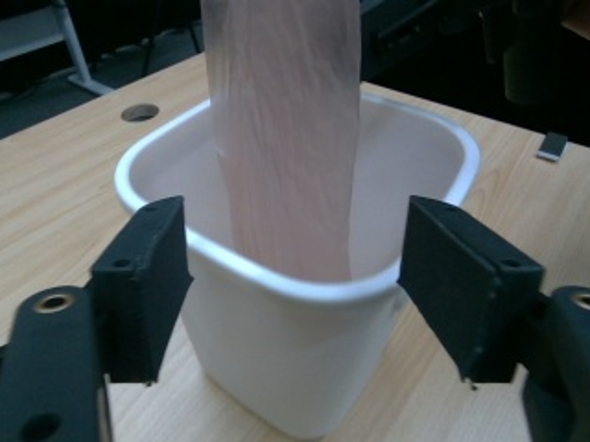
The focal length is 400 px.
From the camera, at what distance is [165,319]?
84 millimetres

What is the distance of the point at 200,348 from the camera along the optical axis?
0.752ft

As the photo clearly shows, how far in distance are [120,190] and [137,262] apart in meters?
0.079

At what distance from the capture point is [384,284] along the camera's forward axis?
0.357ft

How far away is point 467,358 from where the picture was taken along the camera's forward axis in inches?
3.09

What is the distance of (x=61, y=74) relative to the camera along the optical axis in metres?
1.997

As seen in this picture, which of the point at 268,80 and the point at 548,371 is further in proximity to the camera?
the point at 268,80

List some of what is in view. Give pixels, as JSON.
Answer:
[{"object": "bag", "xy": [288, 139]}]

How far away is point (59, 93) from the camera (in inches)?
74.60

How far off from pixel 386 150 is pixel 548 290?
0.654 feet

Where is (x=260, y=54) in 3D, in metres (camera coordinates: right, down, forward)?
(-0.011, -0.052, 0.124)

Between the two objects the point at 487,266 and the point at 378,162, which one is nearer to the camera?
the point at 487,266

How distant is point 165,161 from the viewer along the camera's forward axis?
0.183 m

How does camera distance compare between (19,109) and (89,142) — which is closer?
(89,142)

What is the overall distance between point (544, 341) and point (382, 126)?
6.02 inches

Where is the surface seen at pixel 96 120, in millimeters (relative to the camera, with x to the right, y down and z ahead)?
(-254, -129, 492)

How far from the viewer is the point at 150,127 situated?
0.479 m

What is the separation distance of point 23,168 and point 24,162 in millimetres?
11
